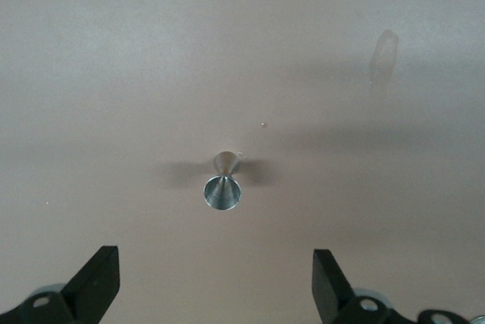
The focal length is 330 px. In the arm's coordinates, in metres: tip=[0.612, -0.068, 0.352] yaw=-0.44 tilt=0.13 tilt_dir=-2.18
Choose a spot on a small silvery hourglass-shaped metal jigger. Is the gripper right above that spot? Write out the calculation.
Small silvery hourglass-shaped metal jigger: pixel (222, 190)
Going straight down, the gripper lands at: (235, 130)
Offset right in the picture ≈ -0.017 m
Offset up in the picture ≈ -0.064 m
Picture right, in the arm's axes = (cos(yaw), sin(yaw)) = (cos(-0.44), sin(-0.44)) = (0.905, -0.426)
Picture up, in the arm's axes = (-sin(yaw), cos(yaw)) = (0.426, 0.905)
Move = offset right * picture right + offset up * picture up = -0.017 * (0.905, -0.426) + (-0.064) * (0.426, 0.905) = (-0.043, -0.051) m
Goal = tip + move = (0.612, -0.068) + (-0.043, -0.051) = (0.569, -0.119) m
Distance to move = sqrt((-0.043)^2 + (-0.051)^2) = 0.067 m
Lined up (within 0.02 m)? 0.067 >= 0.02, so no
